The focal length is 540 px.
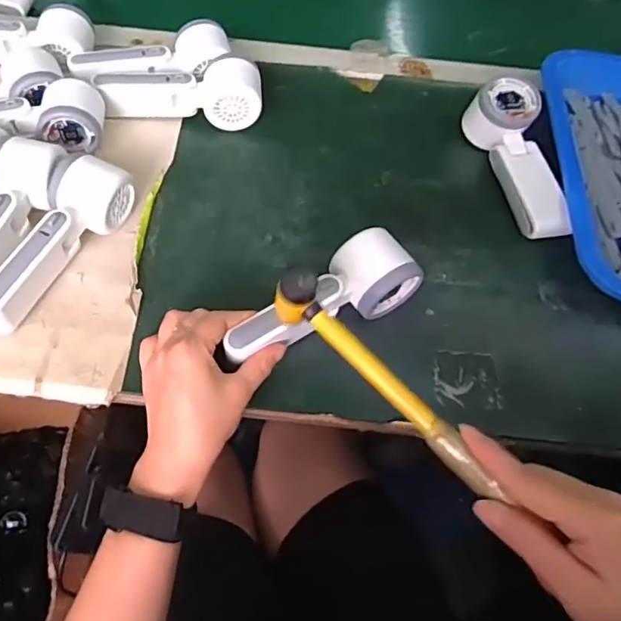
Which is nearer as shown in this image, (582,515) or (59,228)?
(582,515)

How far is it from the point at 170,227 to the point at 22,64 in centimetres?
22.8

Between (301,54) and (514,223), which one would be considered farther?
(301,54)

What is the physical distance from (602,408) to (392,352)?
16.2cm

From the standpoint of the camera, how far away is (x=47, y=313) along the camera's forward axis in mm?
412

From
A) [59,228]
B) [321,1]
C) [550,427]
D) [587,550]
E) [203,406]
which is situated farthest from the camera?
[321,1]

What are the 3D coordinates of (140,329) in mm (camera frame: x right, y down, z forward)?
(-138, 15, 421)

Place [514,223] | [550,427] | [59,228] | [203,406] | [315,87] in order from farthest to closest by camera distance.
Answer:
[315,87]
[514,223]
[550,427]
[59,228]
[203,406]

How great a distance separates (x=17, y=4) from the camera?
0.582 metres

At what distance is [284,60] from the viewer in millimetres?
610

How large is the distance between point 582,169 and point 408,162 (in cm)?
15.6

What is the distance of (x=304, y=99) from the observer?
59.0 centimetres

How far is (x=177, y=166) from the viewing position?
0.515 metres

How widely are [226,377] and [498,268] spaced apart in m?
0.281

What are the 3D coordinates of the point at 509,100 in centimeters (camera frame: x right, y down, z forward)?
(19.0, -20.7, 55.3)

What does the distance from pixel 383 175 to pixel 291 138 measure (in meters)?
0.102

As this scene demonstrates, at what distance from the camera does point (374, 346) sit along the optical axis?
0.456m

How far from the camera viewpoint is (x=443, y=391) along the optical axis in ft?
1.454

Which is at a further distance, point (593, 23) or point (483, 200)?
point (593, 23)

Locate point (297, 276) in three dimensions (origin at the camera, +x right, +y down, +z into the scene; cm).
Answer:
(-1.0, -2.1, 33.2)

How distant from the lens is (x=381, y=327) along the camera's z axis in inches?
18.07

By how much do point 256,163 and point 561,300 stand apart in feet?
0.990

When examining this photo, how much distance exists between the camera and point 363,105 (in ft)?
1.969
